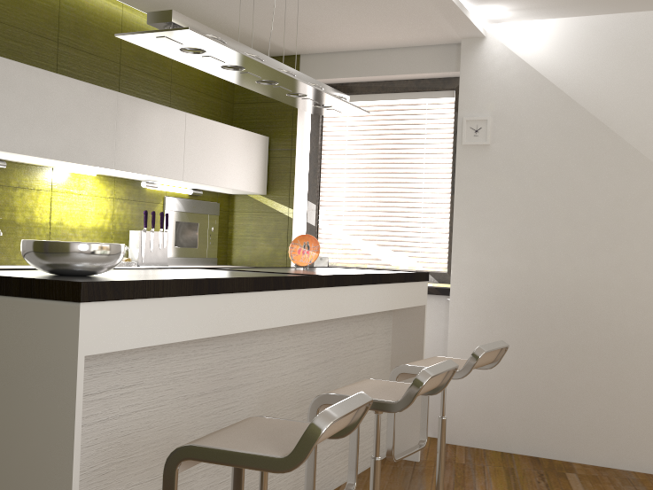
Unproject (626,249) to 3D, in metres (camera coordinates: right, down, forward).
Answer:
(1.81, 0.03, 4.72)

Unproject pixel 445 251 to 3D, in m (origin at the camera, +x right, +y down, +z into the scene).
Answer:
(0.83, 0.04, 5.52)

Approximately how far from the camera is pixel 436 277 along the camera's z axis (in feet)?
18.0

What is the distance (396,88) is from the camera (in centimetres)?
565

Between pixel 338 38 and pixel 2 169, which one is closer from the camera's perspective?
pixel 2 169

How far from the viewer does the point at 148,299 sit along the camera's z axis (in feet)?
7.54

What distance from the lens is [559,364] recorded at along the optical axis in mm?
4868

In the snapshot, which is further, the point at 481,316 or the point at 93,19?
the point at 481,316

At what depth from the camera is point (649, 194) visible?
4.67m

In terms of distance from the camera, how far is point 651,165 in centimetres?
467

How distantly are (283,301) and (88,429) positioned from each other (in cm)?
93

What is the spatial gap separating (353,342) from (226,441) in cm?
224

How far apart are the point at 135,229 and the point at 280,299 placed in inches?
90.1

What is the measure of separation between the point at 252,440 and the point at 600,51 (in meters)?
3.74

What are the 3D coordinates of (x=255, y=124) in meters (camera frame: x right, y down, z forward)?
(-0.54, -0.91, 5.96)

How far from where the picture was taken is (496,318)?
5.04 metres

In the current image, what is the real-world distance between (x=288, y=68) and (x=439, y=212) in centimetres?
223

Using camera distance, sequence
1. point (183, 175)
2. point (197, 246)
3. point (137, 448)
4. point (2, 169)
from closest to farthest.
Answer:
point (137, 448), point (2, 169), point (183, 175), point (197, 246)

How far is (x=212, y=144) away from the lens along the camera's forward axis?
5.21 metres

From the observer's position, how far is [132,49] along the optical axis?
4956mm

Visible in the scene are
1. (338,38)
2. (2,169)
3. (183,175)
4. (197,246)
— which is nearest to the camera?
(2,169)

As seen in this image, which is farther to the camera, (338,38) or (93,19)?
(338,38)

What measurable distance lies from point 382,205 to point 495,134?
1041 millimetres
